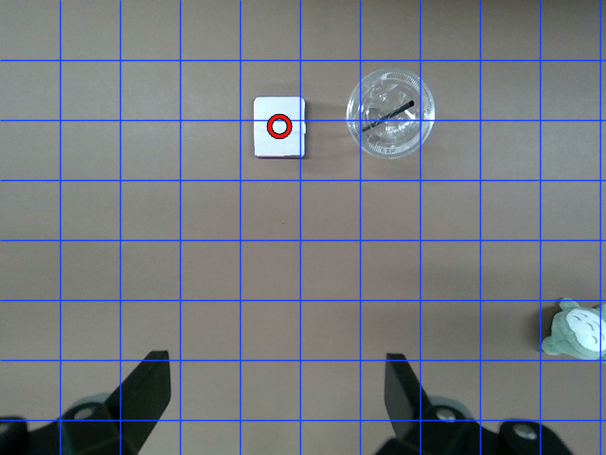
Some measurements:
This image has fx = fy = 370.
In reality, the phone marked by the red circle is 7.8 centimeters wide.
